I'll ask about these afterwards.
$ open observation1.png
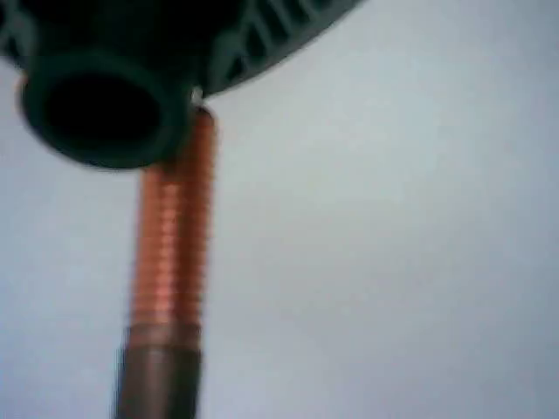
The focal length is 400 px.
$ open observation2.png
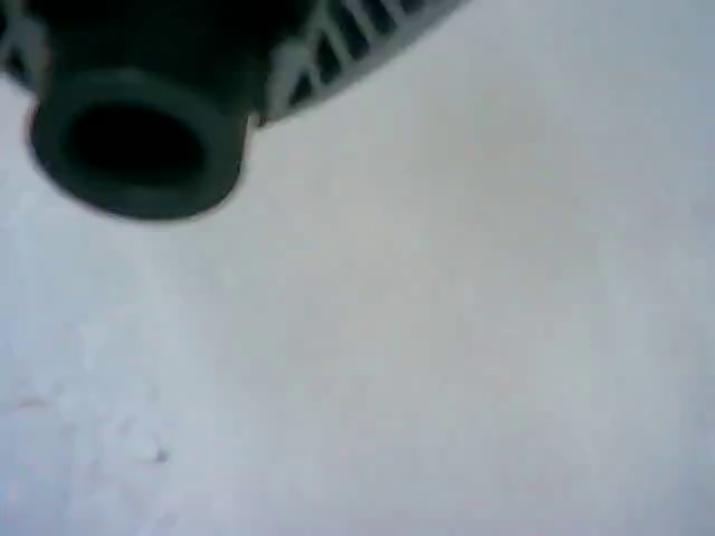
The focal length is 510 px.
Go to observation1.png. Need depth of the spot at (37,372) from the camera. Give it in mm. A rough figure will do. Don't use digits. one hundred ninety-three millimetres
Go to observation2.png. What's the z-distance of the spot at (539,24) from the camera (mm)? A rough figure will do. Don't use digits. one hundred seventy-eight millimetres
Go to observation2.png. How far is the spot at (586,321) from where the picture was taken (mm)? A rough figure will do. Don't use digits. one hundred eighty-one millimetres
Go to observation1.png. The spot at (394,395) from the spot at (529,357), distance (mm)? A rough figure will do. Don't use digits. seventy-three millimetres
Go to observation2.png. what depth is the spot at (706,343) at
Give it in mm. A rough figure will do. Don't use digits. one hundred seventy-one millimetres
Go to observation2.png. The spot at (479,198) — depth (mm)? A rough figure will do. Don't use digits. one hundred eighty-eight millimetres
